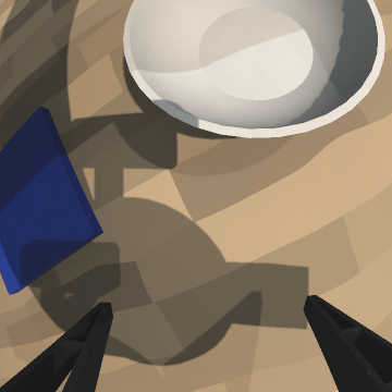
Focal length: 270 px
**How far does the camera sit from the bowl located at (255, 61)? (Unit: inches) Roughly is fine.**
4

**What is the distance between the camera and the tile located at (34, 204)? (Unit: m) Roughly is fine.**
0.14

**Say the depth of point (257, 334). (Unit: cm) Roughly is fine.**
11

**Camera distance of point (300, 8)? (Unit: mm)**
104

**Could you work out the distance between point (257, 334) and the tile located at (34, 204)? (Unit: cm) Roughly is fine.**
14

